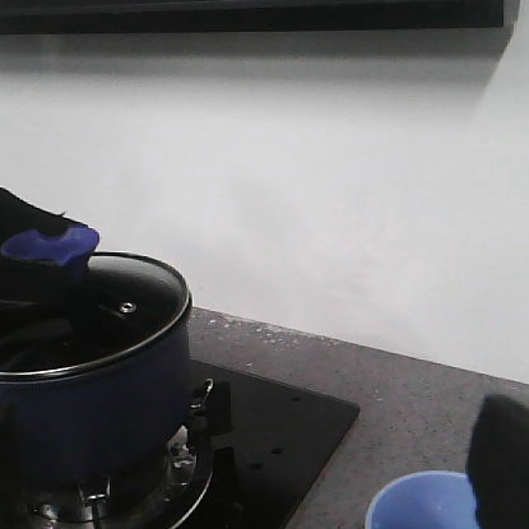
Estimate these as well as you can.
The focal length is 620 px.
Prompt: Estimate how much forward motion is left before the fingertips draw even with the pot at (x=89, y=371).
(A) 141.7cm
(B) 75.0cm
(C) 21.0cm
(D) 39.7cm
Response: C

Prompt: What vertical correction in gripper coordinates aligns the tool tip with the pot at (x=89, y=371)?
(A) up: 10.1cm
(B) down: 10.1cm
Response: B

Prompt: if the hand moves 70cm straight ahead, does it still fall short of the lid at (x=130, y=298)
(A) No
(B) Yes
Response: A

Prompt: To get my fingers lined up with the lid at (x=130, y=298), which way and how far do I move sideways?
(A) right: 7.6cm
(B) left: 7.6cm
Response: B

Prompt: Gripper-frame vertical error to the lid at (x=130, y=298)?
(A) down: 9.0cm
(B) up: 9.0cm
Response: A

